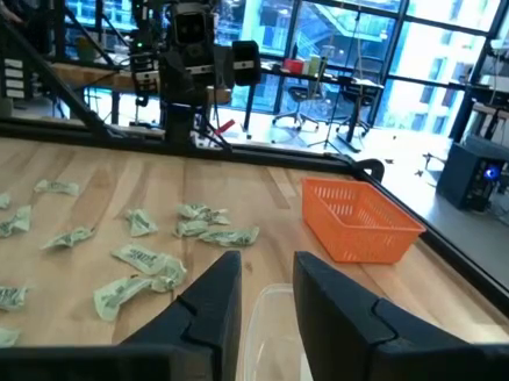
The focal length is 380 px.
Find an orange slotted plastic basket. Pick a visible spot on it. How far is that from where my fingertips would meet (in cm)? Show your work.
Where the fingertips would meet: pixel (277, 271), depth ≈ 10.9 cm
Orange slotted plastic basket: pixel (366, 232), depth ≈ 43.2 cm
Forward = object depth − fingertip depth = 43.2 − 10.9 = 32.3 cm
Right of the fingertips ≈ 13.3 cm
Down from the fingertips ≈ 1.1 cm
Distance = √(forward² + right² + down²) = √(32.3² + 13.3² + 1.1²) = 34.9 cm
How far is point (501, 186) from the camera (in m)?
3.288
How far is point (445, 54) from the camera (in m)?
4.130
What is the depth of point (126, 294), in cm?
33.6
